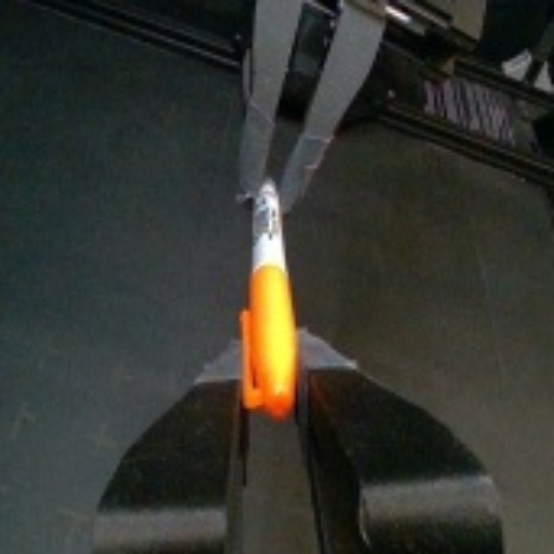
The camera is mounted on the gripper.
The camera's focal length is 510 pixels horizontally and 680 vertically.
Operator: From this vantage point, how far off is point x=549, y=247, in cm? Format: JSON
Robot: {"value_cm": 58.6}
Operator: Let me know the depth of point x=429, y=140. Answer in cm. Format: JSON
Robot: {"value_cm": 64.1}
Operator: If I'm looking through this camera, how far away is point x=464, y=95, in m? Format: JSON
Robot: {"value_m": 0.756}
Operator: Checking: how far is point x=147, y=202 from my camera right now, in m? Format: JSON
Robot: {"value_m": 0.450}
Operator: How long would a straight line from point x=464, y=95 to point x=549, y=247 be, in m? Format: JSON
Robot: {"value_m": 0.246}
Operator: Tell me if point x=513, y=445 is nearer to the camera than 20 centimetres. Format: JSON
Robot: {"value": false}
